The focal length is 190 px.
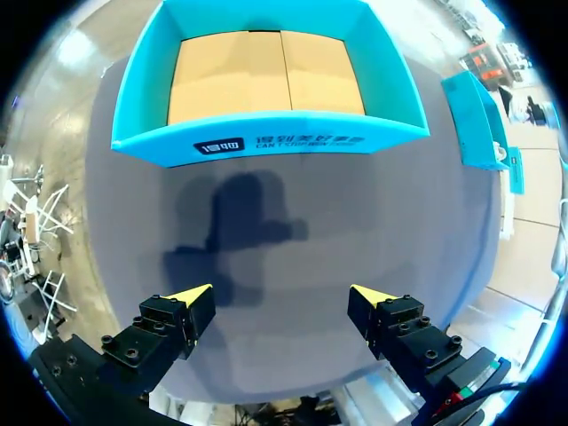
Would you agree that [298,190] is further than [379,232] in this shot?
No

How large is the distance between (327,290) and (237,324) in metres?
0.18

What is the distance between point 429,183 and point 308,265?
0.35 meters

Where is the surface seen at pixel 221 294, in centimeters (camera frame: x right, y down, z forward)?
(-10.6, 13.3, 29.4)

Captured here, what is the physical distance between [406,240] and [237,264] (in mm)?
350

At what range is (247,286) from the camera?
299mm

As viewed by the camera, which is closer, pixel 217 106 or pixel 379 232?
pixel 217 106

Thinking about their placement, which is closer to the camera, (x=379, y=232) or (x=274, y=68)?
(x=274, y=68)

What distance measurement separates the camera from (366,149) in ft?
0.91

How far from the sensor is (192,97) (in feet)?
0.81

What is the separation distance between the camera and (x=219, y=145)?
20.2 centimetres

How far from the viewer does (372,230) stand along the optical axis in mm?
325

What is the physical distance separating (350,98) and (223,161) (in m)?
0.26

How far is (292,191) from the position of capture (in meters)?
0.29

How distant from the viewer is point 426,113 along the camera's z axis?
0.33 metres

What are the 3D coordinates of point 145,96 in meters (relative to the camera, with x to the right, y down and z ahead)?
(-0.176, -0.156, 0.155)

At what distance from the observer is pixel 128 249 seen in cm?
25.7

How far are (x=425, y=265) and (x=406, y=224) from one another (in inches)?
5.94

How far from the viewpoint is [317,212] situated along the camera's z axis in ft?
0.99

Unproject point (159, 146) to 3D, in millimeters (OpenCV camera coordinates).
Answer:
(-129, -74, 156)

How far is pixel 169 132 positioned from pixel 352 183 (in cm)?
28.5
